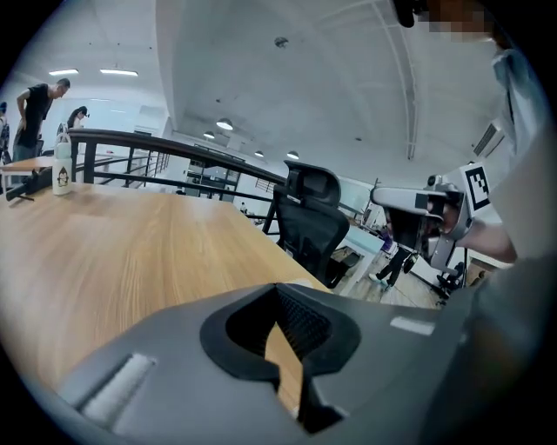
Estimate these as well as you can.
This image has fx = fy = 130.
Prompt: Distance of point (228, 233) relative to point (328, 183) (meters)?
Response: 0.430 meters

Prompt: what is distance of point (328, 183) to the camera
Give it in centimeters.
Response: 50.9 centimeters

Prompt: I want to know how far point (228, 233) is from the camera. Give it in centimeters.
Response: 40.8 centimeters

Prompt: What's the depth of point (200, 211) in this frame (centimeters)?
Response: 49.5 centimeters

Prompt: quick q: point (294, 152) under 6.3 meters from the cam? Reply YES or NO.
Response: YES

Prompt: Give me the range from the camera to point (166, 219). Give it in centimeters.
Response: 34.1 centimeters

